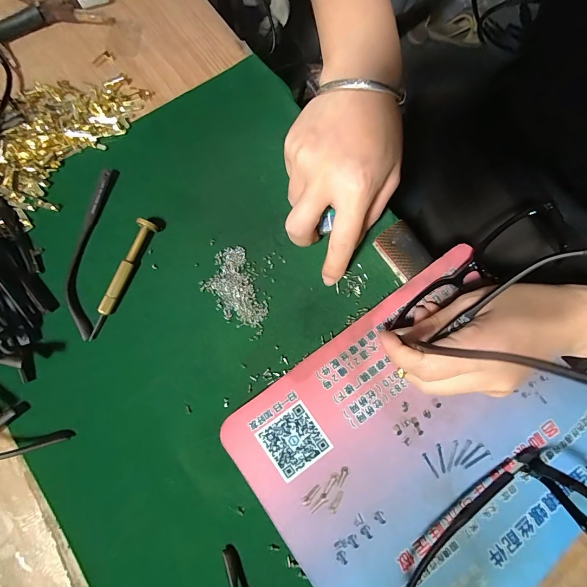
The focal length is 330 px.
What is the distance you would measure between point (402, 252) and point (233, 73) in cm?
21.5

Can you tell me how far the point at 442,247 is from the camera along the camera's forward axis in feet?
1.107

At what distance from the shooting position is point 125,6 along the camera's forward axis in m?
0.298

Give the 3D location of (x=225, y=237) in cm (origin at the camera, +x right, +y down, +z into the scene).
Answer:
(-5.3, -4.4, 25.6)

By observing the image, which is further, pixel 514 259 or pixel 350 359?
pixel 514 259

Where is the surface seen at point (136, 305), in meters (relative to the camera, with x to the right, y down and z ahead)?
(-0.117, 0.009, 0.245)

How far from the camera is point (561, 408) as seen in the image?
0.764 feet

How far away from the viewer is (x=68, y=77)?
281 mm

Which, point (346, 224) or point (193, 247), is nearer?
point (346, 224)

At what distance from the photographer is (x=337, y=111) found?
19.9cm

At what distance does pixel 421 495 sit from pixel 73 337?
0.869 ft

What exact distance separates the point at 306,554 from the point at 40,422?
0.199 m

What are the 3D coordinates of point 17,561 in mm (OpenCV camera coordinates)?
(-176, 171, 214)

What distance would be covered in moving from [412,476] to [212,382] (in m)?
0.152

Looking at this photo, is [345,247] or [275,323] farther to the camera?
[275,323]

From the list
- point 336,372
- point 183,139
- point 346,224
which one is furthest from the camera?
point 183,139

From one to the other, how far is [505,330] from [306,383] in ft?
0.416

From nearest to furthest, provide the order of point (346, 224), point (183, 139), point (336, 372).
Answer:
point (346, 224), point (336, 372), point (183, 139)

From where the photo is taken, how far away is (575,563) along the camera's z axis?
8.43 inches

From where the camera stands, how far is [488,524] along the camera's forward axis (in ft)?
0.716

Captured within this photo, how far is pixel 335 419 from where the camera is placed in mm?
229

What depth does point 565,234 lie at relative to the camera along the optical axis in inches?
10.85

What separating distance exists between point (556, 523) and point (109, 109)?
0.452 meters
